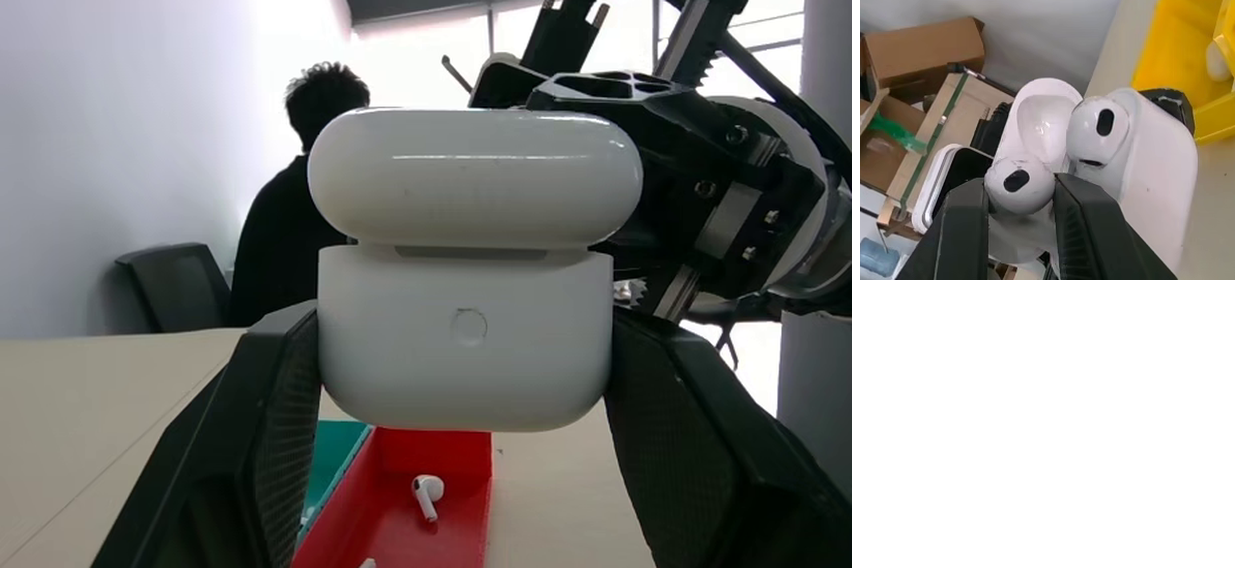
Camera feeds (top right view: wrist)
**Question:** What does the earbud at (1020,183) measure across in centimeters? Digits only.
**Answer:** 1.6

